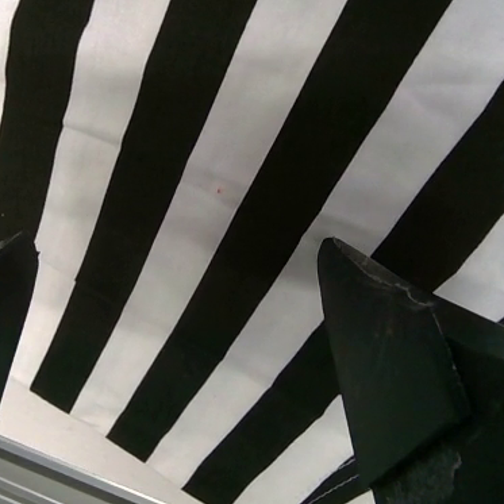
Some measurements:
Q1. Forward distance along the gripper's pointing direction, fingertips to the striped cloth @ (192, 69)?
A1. 3.1cm

